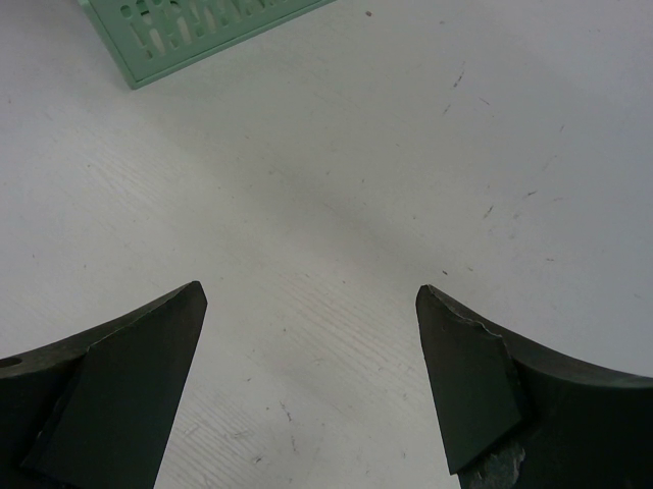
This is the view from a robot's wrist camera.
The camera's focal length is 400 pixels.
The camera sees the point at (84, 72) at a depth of 35.5 cm.
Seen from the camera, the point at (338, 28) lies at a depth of 38.6 cm.
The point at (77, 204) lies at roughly 31.9 cm from the camera.
